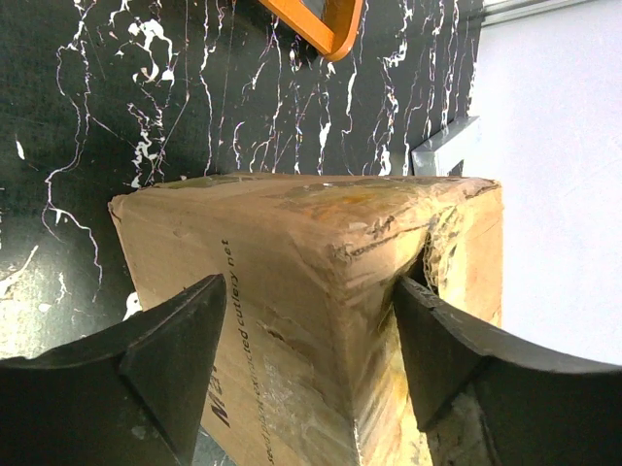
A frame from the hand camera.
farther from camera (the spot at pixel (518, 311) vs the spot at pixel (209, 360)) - The spot at pixel (518, 311).
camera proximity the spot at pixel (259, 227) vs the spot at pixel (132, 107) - The spot at pixel (259, 227).
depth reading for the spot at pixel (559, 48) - 0.652m.
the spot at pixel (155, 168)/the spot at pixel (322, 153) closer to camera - The spot at pixel (155, 168).
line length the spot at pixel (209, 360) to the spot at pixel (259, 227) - 0.050m.
